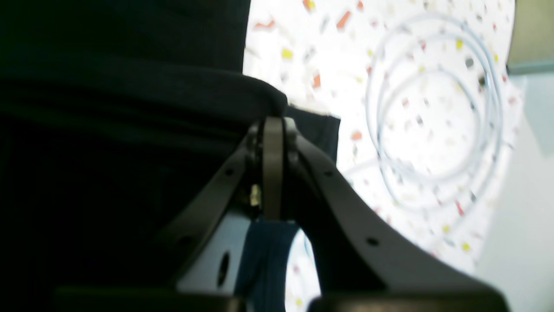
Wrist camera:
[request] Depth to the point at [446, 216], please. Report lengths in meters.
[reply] The depth is 0.264 m.
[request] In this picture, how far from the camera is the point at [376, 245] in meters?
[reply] About 0.056 m.
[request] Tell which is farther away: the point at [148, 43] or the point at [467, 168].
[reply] The point at [467, 168], by depth.
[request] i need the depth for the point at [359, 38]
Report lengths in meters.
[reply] About 0.209 m.
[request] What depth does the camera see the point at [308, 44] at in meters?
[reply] Somewhere near 0.195 m.
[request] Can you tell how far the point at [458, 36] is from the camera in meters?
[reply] About 0.240 m from the camera.
